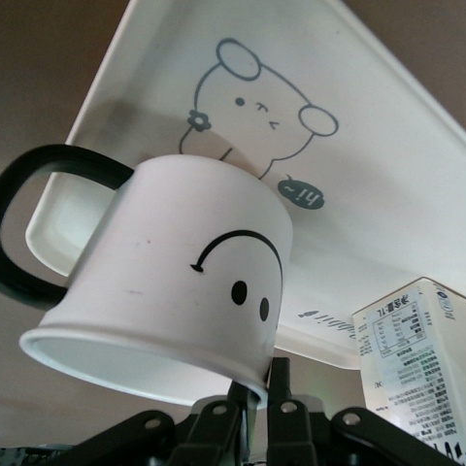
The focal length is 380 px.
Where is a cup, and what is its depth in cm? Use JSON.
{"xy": [165, 315], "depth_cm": 11.0}
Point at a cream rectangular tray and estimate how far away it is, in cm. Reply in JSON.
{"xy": [282, 89], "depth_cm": 15.1}
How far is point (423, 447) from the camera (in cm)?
9.7
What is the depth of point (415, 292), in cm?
25.6
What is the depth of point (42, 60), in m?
0.14
